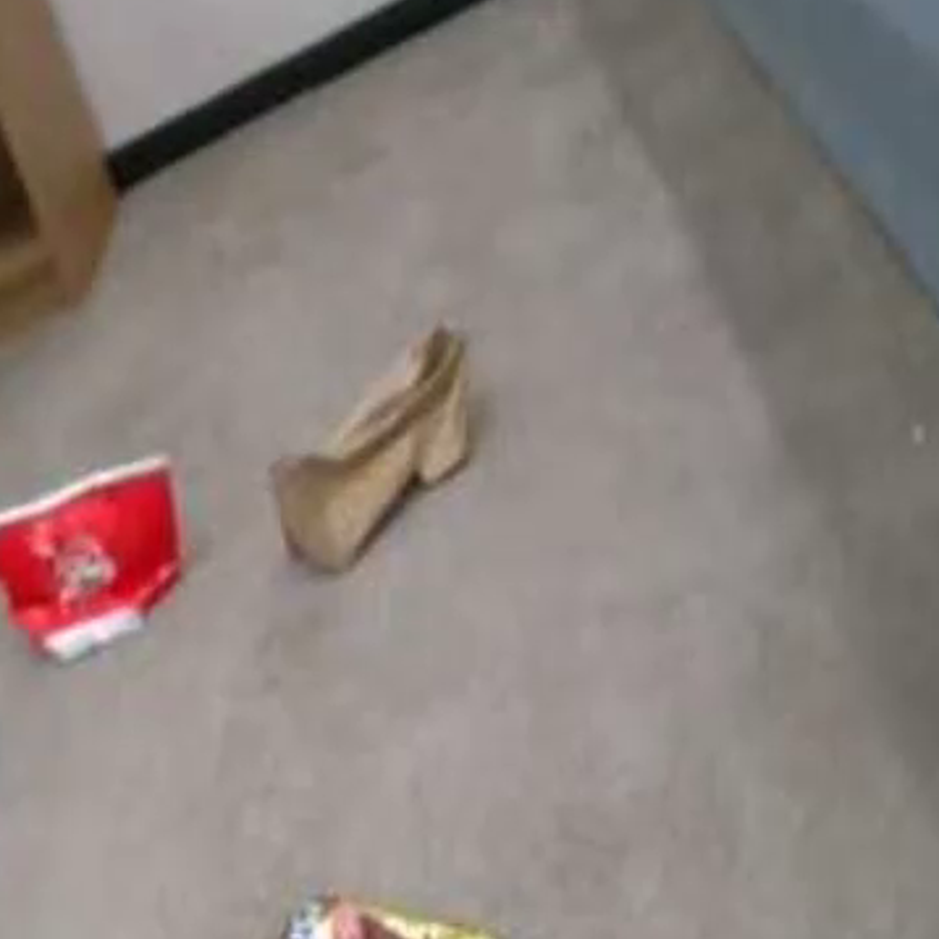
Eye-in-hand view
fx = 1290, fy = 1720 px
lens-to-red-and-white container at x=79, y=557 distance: 99.9 centimeters
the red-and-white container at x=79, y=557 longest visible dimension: 13.7 centimeters
